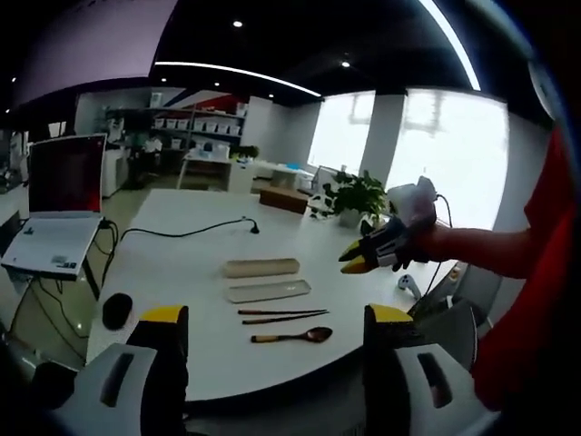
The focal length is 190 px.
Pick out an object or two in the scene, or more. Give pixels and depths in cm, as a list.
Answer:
- wooden spoon [295,337]: 36.1 cm
- case tray [262,267]: 56.8 cm

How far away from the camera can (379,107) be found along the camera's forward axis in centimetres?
273.3

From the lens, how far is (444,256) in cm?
23.4

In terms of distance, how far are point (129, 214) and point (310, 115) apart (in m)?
4.919

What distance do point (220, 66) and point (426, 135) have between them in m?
4.310

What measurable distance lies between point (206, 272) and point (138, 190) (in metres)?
3.863

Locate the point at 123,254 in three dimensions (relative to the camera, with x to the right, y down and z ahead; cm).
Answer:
(-50.0, 10.7, 43.1)

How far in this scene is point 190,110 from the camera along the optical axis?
453.7cm

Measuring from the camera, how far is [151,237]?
566mm

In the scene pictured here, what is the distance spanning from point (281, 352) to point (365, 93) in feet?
14.358

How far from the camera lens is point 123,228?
5.952ft

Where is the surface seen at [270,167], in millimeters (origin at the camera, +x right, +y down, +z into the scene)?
(-257, -1002, 3564)

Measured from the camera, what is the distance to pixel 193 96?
14.755 feet

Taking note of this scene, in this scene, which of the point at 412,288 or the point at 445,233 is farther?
the point at 412,288

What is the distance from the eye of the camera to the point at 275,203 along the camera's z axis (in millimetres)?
1189

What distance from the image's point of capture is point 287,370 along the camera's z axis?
28.3 cm

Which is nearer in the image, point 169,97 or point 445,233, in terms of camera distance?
point 445,233

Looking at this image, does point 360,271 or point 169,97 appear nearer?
point 360,271
